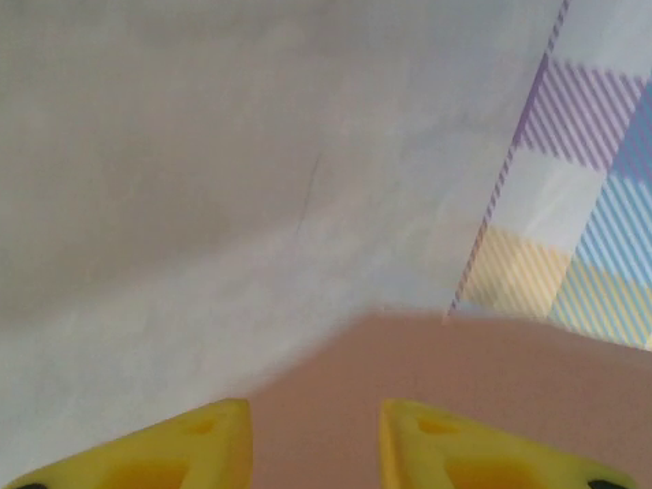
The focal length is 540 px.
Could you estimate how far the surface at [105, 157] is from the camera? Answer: 15.4 cm
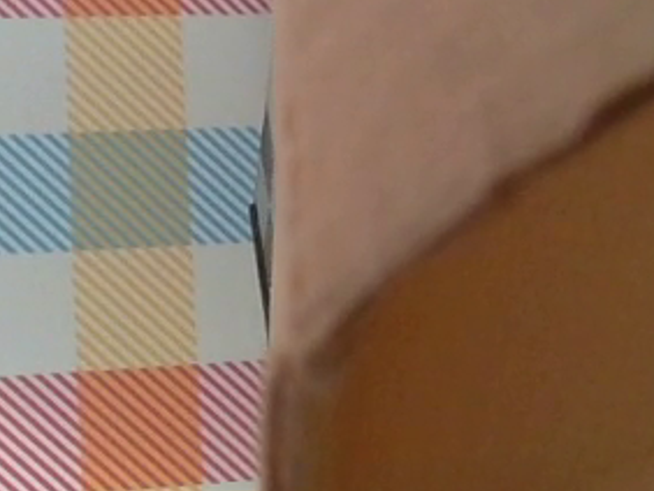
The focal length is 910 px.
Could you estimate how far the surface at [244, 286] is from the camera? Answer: 67.7 cm
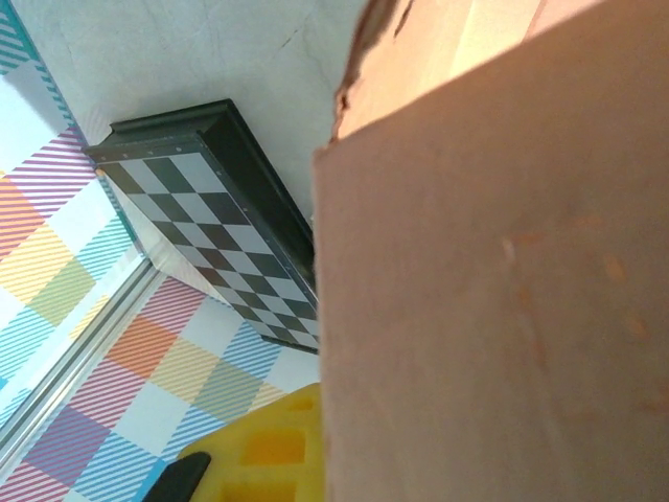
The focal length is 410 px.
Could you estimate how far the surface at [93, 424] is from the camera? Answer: 64.3 cm
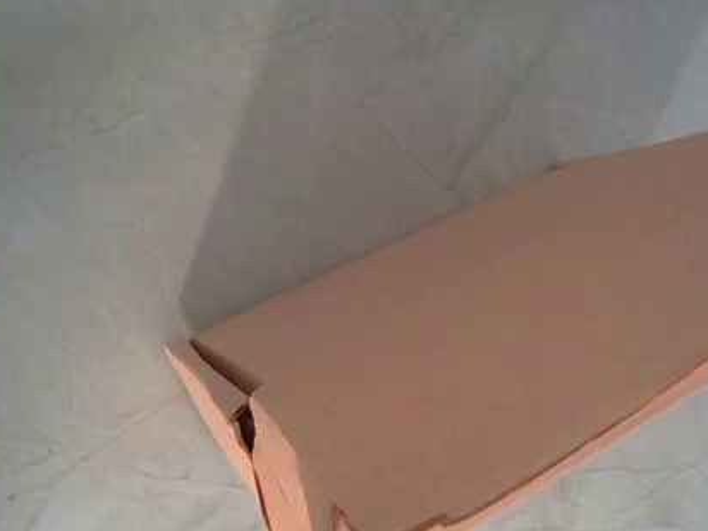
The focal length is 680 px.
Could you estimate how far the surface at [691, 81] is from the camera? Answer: 27.0 cm
